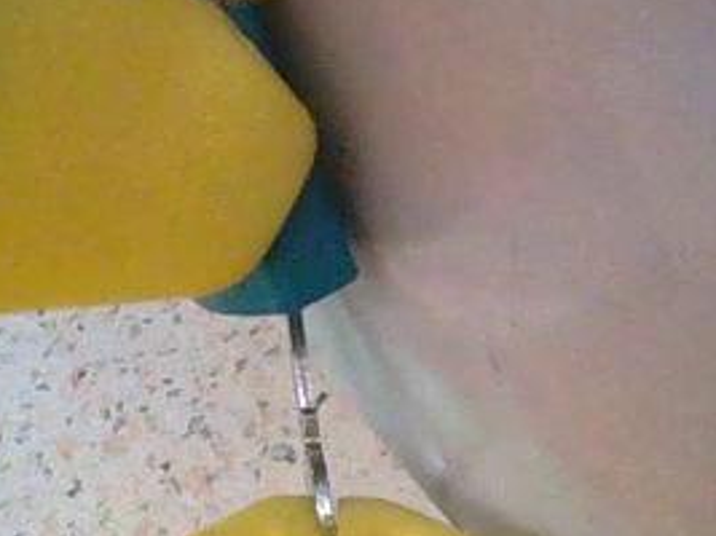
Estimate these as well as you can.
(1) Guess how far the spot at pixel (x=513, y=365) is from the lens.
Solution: Depth: 7.5 centimetres.
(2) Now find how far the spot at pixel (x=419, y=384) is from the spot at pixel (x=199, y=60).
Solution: About 3.7 centimetres apart.
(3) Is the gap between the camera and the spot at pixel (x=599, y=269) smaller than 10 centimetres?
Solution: Yes
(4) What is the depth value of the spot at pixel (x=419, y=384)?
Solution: Roughly 9.2 centimetres.
